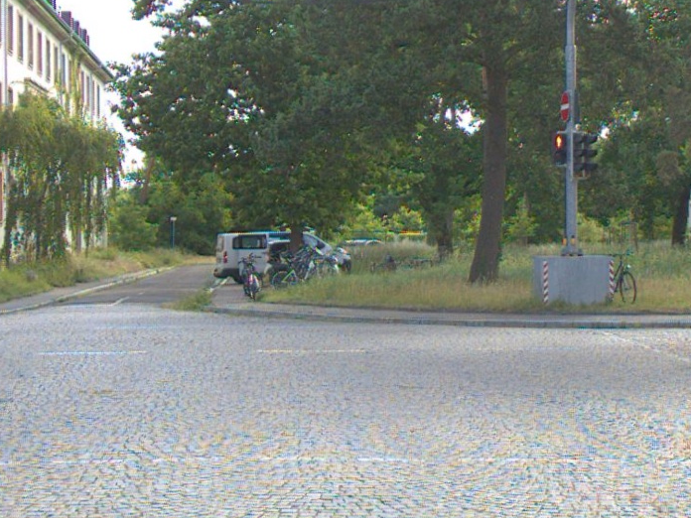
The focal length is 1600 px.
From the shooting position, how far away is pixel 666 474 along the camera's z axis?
10.7 meters

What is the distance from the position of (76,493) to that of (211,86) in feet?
131

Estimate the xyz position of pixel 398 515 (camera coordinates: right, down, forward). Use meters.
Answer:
(0.30, 1.37, 8.97)

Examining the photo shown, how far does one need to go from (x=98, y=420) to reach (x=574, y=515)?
5.88m

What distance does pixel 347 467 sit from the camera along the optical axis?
10831 mm

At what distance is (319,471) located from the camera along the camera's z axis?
1053 centimetres

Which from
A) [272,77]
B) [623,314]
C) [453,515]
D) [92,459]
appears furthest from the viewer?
[272,77]

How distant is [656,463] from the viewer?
11021 millimetres

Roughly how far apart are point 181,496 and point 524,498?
204 centimetres

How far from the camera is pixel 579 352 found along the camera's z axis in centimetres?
2118

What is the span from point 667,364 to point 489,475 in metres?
9.54

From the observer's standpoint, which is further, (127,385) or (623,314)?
(623,314)

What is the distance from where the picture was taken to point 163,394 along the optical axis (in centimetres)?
1591

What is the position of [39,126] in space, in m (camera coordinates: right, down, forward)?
(-11.70, -4.82, 61.55)

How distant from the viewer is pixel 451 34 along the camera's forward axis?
1425 inches

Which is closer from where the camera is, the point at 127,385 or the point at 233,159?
the point at 127,385

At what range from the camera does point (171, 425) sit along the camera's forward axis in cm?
1329

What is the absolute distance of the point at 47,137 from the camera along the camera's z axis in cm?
6155

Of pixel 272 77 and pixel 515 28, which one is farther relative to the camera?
pixel 272 77

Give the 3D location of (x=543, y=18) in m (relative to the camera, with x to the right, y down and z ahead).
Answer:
(4.42, -5.12, 35.55)

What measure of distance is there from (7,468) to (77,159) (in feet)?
168

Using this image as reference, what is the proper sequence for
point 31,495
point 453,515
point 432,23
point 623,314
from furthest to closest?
point 432,23 → point 623,314 → point 31,495 → point 453,515

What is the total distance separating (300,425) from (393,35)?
24337 mm
